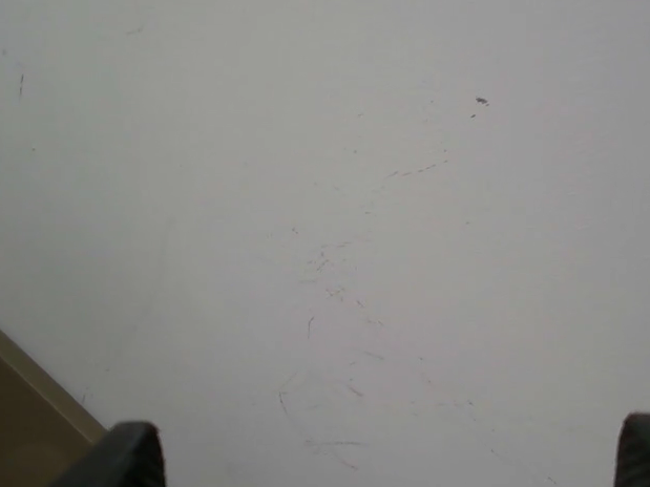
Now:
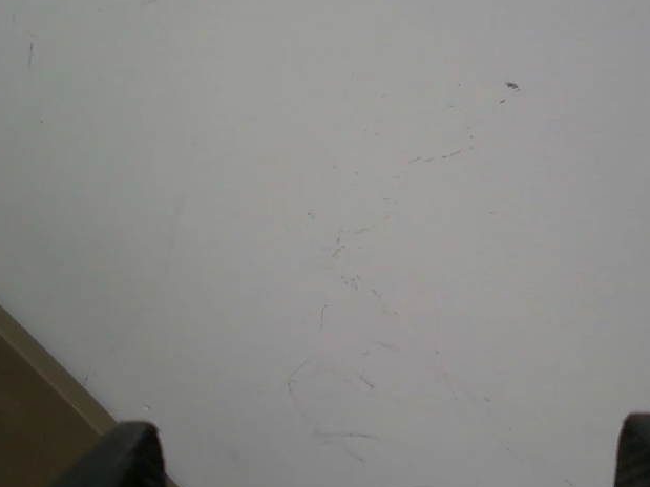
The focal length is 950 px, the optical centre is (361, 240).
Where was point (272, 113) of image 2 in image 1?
[255, 128]
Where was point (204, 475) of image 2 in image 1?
[192, 484]
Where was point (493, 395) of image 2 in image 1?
[472, 400]
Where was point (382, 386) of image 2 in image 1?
[365, 393]
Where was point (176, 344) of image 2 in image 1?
[164, 355]
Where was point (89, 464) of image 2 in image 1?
on the gripper
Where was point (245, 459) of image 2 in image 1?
[232, 466]
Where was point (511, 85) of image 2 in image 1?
[485, 99]
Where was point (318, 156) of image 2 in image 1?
[300, 170]
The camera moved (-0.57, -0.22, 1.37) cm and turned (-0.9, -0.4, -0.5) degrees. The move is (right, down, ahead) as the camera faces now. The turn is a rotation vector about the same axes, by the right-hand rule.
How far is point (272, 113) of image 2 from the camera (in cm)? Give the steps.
Same point in image 1: (255, 128)
Lens distortion: small
Without the rotation = (255, 128) rotated by (0.9, 0.4, 0.5) degrees = (263, 112)
Disparity in x = 263 − 272 = -9 px, too small to triangulate
Estimated depth ≈ 46.6 cm
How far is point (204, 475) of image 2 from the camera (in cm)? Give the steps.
Same point in image 1: (192, 484)
Lens distortion: small
Without the rotation = (192, 484) rotated by (0.9, 0.4, 0.5) degrees = (197, 466)
Disparity in y = 466 − 475 = -9 px, too small to triangulate
Estimated depth ≈ 55.1 cm
